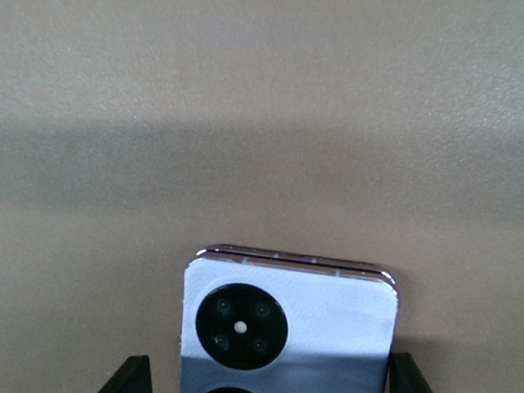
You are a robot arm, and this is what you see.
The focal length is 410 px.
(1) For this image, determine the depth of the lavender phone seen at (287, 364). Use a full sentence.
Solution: From the lens, the lavender phone seen at (287, 364) is about 14.0 centimetres away.
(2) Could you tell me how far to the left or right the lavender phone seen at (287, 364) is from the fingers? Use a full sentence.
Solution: Relative to the jaws, the side-to-side position of the lavender phone seen at (287, 364) is 0.7 centimetres right.
